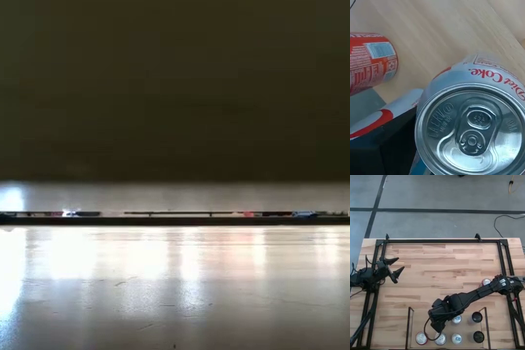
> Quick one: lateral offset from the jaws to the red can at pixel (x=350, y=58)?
left 109 mm
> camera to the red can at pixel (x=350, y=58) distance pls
about 140 mm
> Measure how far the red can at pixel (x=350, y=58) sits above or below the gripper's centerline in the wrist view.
up 31 mm
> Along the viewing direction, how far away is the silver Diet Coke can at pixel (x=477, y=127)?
about 77 mm
